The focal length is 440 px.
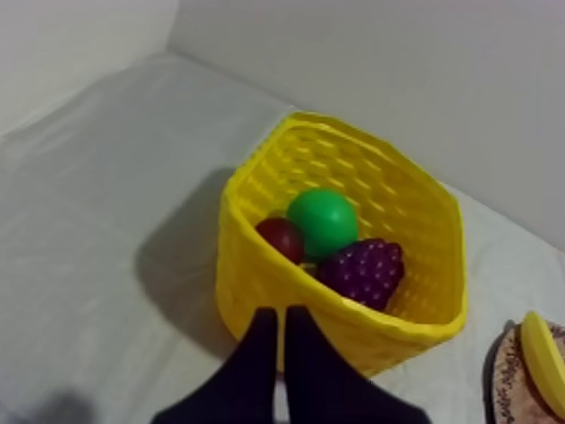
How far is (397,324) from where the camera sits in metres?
0.239

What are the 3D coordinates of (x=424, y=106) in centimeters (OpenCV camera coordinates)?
(22.0, -16.3, 63.7)

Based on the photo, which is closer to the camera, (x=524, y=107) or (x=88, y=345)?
(x=88, y=345)

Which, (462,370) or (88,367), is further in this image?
(462,370)

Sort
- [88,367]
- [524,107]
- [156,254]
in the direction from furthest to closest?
[524,107], [156,254], [88,367]

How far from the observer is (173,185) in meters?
0.437

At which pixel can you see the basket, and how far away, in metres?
(265, 272), 0.264 metres

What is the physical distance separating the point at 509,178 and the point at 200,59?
555 millimetres

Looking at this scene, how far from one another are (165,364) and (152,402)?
0.031 m

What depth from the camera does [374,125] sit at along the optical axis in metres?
0.675

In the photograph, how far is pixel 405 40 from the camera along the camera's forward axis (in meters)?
0.598

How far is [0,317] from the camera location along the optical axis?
264mm

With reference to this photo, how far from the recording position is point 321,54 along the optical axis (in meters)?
0.650

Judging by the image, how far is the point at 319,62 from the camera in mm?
657

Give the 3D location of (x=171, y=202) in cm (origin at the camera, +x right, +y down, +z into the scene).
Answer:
(-10.8, -0.9, 41.7)

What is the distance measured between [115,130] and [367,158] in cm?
29.3

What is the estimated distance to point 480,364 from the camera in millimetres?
381

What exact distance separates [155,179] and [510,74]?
523mm
